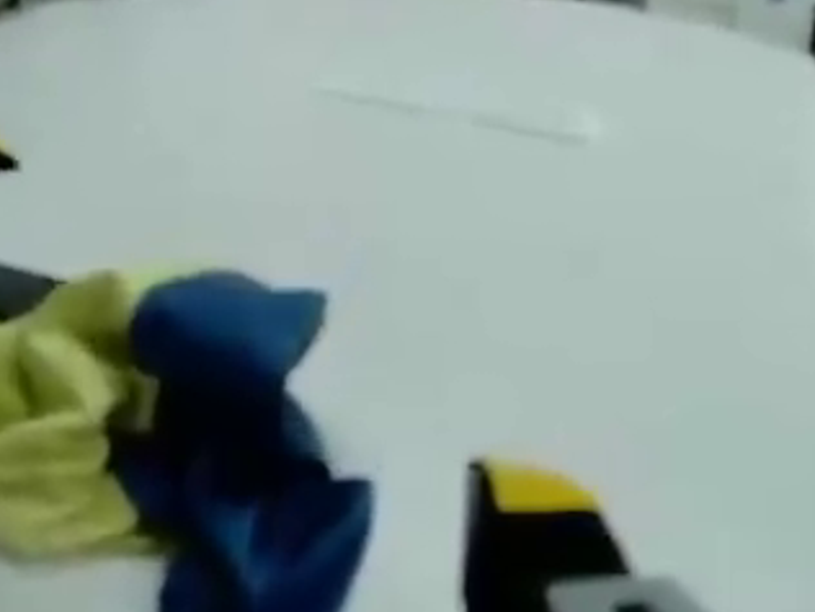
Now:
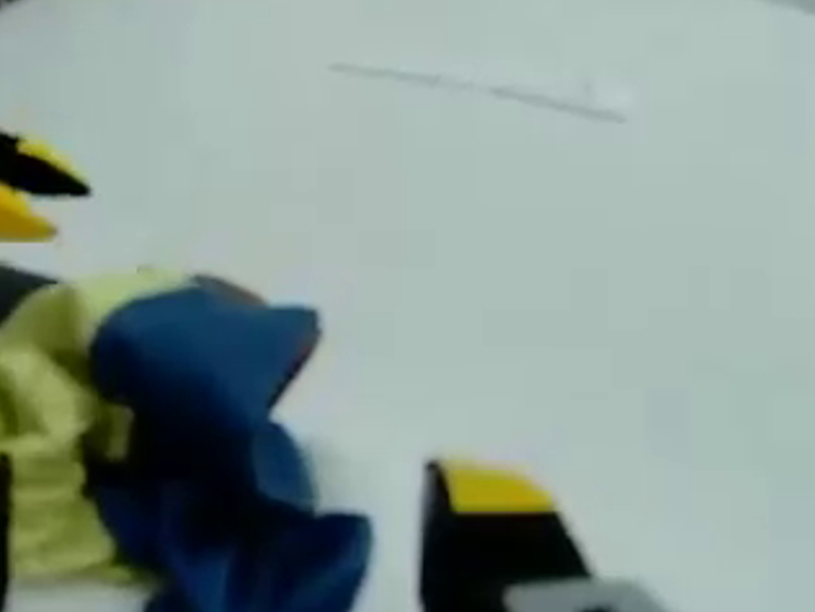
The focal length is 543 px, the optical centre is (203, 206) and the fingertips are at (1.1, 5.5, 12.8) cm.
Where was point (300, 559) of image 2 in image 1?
[313, 516]
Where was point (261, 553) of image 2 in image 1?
[278, 512]
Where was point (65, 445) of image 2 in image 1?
[95, 419]
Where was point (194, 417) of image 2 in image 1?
[225, 383]
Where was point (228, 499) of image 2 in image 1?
[253, 458]
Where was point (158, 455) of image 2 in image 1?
[184, 425]
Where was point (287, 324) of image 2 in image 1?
[304, 303]
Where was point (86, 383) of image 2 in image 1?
[116, 361]
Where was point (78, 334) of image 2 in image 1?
[115, 314]
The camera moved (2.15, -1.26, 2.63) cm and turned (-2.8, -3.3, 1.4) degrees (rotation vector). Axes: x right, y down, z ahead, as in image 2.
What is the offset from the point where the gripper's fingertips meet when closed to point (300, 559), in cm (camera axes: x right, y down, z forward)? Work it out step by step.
In image 1: (313, 516)
Lens distortion: too large to triangulate
Estimated depth ≈ 15.7 cm
Right of the camera ≈ 3.3 cm
Down from the camera ≈ 12.2 cm
From the fingertips = (right, down, depth) - fingertips = (3.3, 12.2, 15.7) - (1.1, 5.5, 12.8) = (2.2, 6.7, 2.9) cm
Between the fingers? no
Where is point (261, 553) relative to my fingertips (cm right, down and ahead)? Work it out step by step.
In image 1: (278, 512)
Lens distortion: too large to triangulate
Estimated depth ≈ 14.9 cm
Right of the camera ≈ 1.9 cm
Down from the camera ≈ 11.2 cm
From the fingertips = (right, down, depth) - fingertips = (1.9, 11.2, 14.9) - (1.1, 5.5, 12.8) = (0.8, 5.7, 2.1) cm
Between the fingers? no
